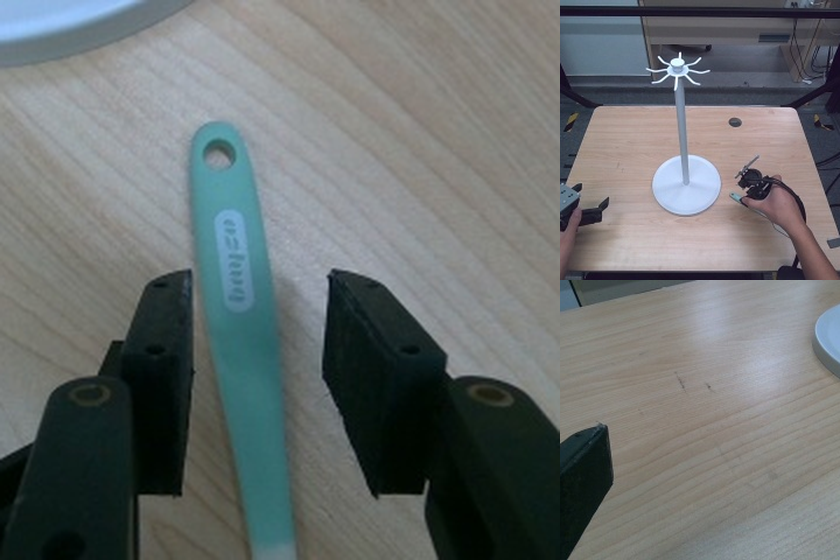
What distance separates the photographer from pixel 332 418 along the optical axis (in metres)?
0.134

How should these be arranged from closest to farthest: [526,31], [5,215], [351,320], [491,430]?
[491,430]
[351,320]
[5,215]
[526,31]

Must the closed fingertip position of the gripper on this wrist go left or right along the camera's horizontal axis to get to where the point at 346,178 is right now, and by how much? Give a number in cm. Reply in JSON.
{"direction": "right", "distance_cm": 2.2}

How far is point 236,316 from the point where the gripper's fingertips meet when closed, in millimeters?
12

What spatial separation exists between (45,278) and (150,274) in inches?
1.03

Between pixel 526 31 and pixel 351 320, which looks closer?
pixel 351 320

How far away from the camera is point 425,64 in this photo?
13.8 cm

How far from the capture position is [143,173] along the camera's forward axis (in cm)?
12.5

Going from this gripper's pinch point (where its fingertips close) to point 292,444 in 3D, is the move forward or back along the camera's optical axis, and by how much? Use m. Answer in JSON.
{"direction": "forward", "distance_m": 0.019}

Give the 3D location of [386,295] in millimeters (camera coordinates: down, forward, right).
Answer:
(3, 91, 18)

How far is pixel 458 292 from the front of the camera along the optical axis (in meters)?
0.139

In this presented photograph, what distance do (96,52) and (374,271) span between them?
9.1 cm

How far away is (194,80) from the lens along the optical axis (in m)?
0.128

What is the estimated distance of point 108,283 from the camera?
0.124m

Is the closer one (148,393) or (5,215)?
(148,393)

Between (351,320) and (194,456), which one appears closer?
(351,320)

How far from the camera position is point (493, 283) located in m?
0.141

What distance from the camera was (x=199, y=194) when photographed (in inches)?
4.83

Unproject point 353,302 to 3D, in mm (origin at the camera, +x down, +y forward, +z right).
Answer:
(4, 90, 12)

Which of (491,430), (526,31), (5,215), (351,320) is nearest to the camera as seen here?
(491,430)

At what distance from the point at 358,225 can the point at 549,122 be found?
59 mm

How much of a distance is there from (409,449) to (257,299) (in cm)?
5.6

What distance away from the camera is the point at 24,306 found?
12.0 cm

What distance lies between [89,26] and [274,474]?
11.7 cm

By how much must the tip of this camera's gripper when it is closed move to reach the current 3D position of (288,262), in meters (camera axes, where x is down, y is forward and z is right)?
(-0.011, 0.019, 0.007)

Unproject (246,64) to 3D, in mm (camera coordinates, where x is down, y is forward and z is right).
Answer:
(-56, 130, -9)

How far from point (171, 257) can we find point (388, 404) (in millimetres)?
71
